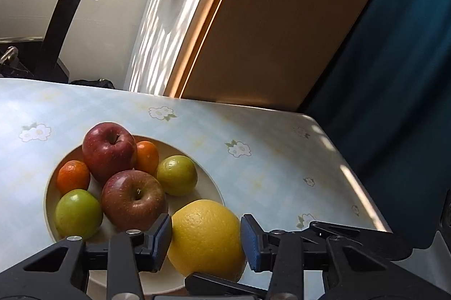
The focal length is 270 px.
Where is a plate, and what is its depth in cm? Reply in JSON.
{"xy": [210, 181], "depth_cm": 32.6}
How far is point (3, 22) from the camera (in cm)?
69.7
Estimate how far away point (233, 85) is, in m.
0.533
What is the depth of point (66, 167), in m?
0.245
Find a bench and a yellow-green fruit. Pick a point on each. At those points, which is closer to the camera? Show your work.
Bench: pixel (264, 144), depth ≈ 47.4 cm
Yellow-green fruit: pixel (177, 175), depth ≈ 29.3 cm
Comparison: 29.3 < 47.4
Closer to the camera: yellow-green fruit
